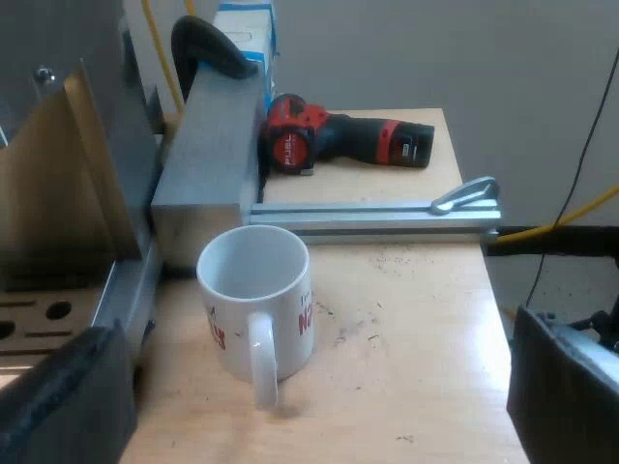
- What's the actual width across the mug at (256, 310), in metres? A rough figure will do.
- Best guess: 0.08m.
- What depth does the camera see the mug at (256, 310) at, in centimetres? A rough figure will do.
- It's roughly 41cm from the lens.
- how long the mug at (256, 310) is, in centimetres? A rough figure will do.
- It comes to about 12cm.
